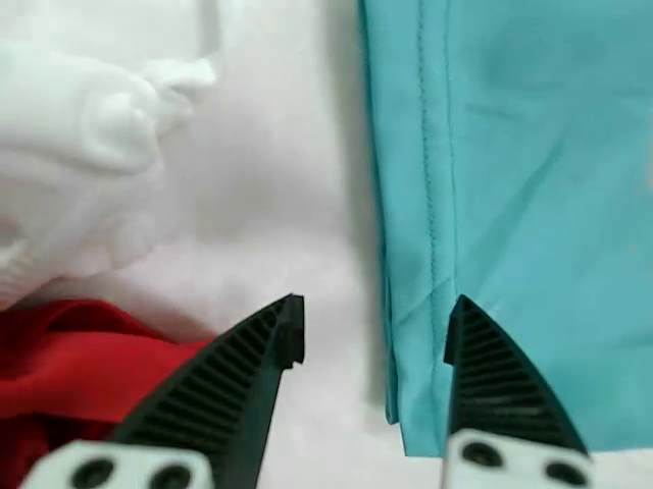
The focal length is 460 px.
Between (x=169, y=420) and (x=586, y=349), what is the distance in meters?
0.141

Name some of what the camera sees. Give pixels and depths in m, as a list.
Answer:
- white garment (93, 143): 0.103 m

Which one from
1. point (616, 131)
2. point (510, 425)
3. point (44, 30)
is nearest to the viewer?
point (510, 425)

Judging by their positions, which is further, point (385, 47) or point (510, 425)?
point (385, 47)

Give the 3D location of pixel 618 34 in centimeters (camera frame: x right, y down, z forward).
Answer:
(7.6, -5.5, 12.0)

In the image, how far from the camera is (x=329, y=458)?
0.183 meters

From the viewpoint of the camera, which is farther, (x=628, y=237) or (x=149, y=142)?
(x=628, y=237)

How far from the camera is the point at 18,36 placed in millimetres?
104

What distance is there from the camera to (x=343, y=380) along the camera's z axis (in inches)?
6.55

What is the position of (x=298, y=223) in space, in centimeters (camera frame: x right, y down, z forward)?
(-0.9, -0.7, 14.0)

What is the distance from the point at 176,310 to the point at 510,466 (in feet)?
0.369

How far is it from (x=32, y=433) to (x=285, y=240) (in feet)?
0.270

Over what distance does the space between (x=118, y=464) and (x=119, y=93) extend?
0.249ft

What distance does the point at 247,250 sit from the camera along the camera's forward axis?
0.143 metres

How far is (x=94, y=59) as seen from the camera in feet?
0.341

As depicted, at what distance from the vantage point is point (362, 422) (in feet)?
0.575

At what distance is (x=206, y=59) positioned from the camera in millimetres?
114

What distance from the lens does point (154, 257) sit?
0.143 m
